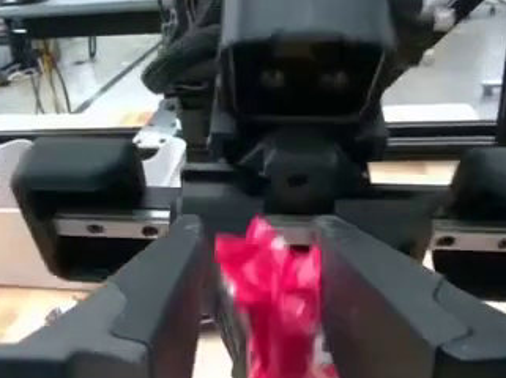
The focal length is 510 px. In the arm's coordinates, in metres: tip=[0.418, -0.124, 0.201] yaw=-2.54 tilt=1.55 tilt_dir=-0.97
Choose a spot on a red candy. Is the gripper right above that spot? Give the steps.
Red candy: pixel (275, 317)
Spot straight below the gripper: (259, 256)
Gap right in the image ~ 0.002 m
Gap up in the image ~ -0.011 m
Image right, in the arm's axes = (cos(yaw), sin(yaw)) = (cos(-2.54), sin(-2.54)) = (-0.824, -0.566)
Image up, in the arm's axes = (-sin(yaw), cos(yaw)) = (0.566, -0.824)
Move = gap right * image right + gap up * image up = 0.002 * (-0.824, -0.566) + (-0.011) * (0.566, -0.824) = (-0.008, 0.008) m
Target = tip + move = (0.418, -0.124) + (-0.008, 0.008) = (0.410, -0.116) m
Distance to move = sqrt((-0.008)**2 + 0.008**2) = 0.011 m
Lined up (within 0.02 m)? 0.011 < 0.02, so yes
